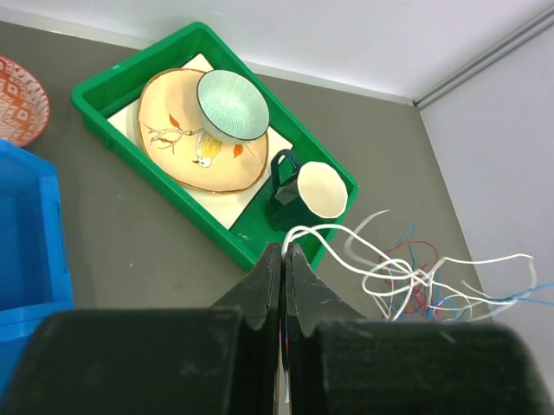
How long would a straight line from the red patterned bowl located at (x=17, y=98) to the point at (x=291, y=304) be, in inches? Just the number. 17.6
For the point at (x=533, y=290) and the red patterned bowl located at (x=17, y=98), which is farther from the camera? point at (x=533, y=290)
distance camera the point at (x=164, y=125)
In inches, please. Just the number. 18.2
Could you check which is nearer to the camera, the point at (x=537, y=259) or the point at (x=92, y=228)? point at (x=92, y=228)
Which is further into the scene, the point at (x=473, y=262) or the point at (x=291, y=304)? point at (x=473, y=262)
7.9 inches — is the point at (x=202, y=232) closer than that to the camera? no
